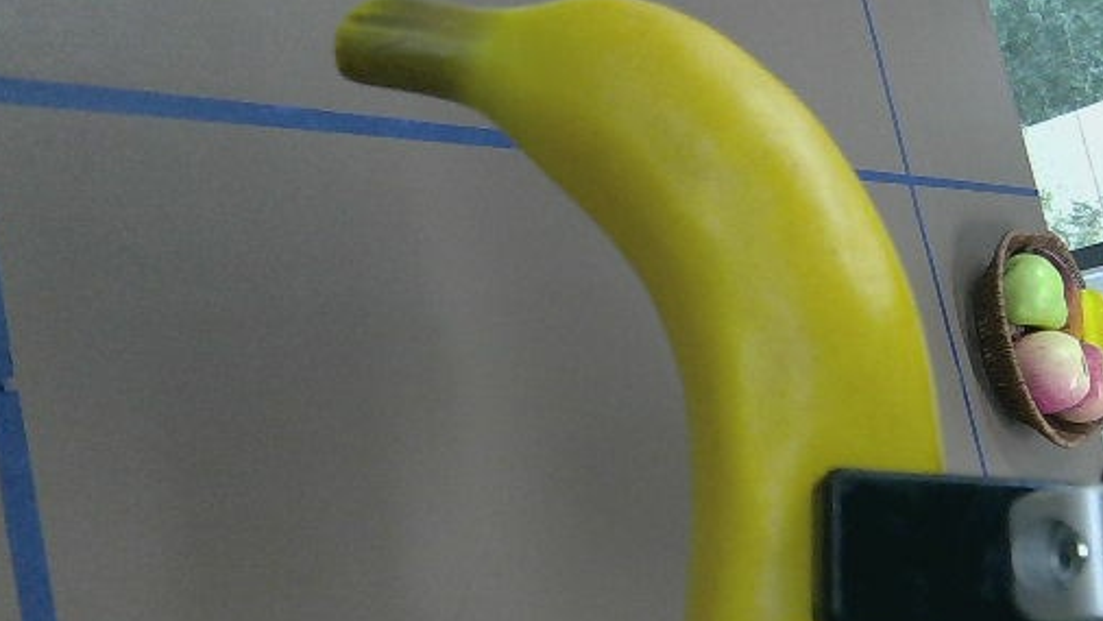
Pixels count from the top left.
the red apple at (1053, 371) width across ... 61 mm
